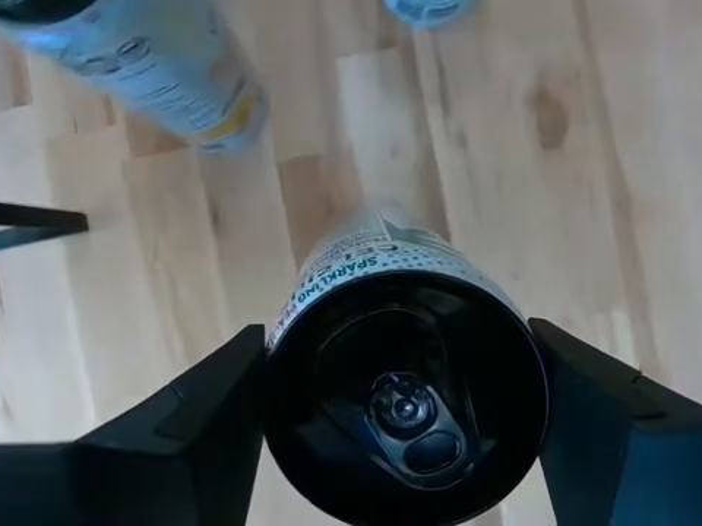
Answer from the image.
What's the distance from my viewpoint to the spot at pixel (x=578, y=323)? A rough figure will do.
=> 263 mm.
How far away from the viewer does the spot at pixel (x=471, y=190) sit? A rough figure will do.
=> That's 264 mm.
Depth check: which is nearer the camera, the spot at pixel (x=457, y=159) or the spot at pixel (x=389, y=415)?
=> Looks like the spot at pixel (x=389, y=415).
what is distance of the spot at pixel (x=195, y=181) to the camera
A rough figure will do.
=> It's roughly 270 mm from the lens.
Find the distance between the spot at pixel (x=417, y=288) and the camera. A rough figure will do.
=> It's about 88 mm away.
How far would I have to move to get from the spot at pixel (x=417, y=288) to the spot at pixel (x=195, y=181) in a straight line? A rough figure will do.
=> roughly 215 mm
